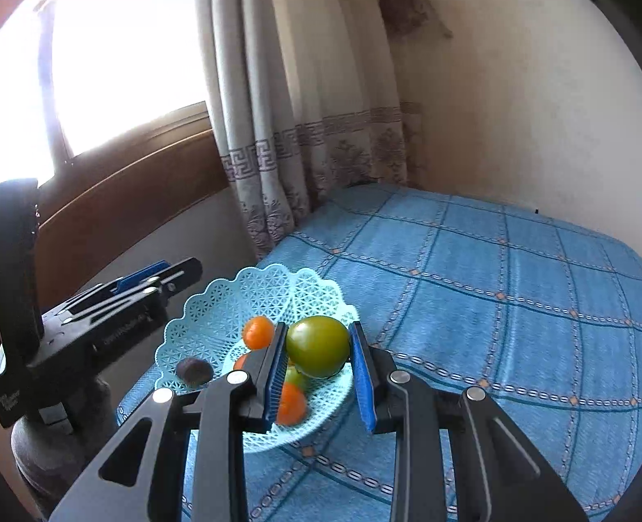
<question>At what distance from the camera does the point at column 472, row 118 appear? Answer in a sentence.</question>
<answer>The camera sees the point at column 472, row 118 at a depth of 0.79 m.</answer>
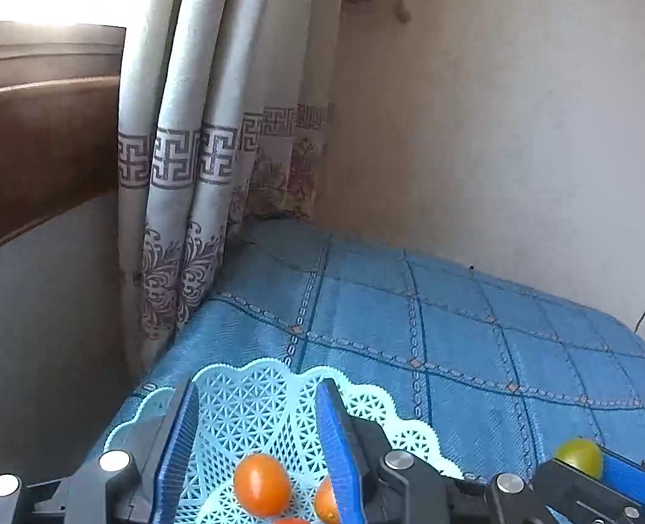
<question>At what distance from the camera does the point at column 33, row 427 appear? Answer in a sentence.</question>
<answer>The camera sees the point at column 33, row 427 at a depth of 0.24 m.</answer>
